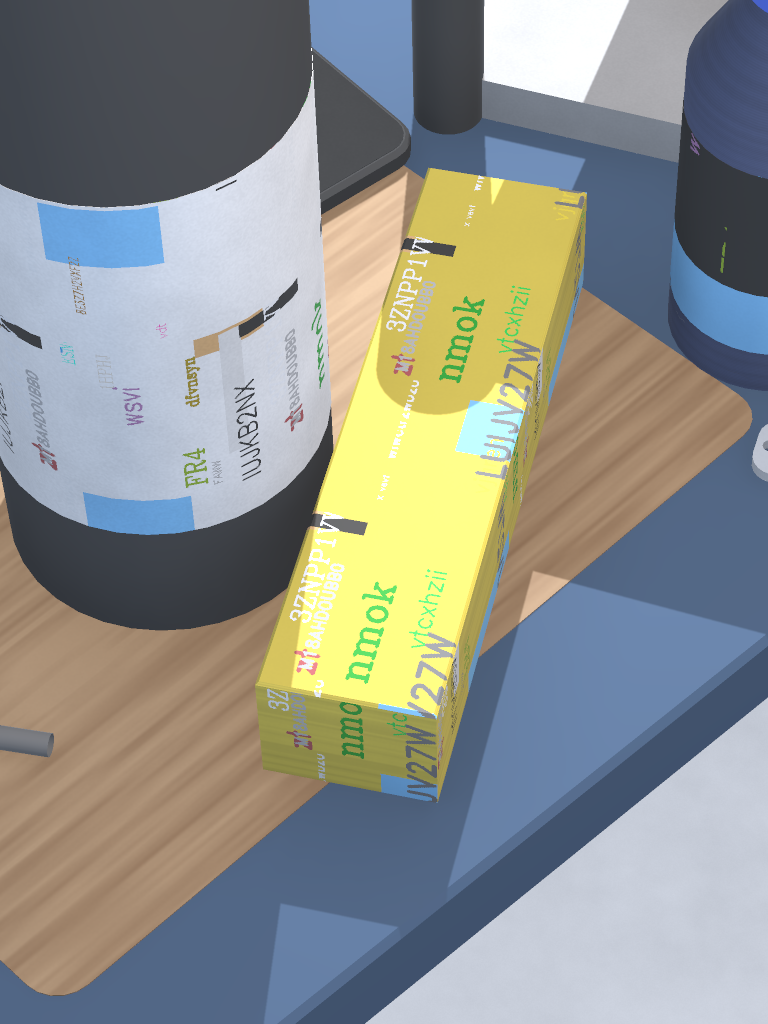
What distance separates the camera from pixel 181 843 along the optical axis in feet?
2.40

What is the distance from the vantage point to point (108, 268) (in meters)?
0.67

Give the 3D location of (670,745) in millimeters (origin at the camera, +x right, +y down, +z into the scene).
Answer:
(73, 60, 763)

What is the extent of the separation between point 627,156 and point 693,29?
46 millimetres

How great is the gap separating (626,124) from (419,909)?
268mm

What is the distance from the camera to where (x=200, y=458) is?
2.373 ft

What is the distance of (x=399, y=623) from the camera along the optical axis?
0.73 m

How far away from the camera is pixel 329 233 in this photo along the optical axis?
863 mm

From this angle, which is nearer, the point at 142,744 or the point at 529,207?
the point at 142,744

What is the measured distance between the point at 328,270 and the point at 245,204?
7.33 inches

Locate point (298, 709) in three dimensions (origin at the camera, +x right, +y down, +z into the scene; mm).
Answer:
(-21, 48, 721)

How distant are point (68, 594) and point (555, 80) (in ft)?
0.74

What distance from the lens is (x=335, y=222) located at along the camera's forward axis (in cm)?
86.6

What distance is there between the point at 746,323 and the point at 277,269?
0.538 feet

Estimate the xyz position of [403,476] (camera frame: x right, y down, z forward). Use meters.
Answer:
(0.005, -0.009, 0.756)

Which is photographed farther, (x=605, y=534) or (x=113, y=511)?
(x=605, y=534)

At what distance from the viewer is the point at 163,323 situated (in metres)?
0.68

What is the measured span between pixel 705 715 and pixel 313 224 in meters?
0.17

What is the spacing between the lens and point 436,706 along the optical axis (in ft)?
2.33

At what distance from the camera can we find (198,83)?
2.076ft
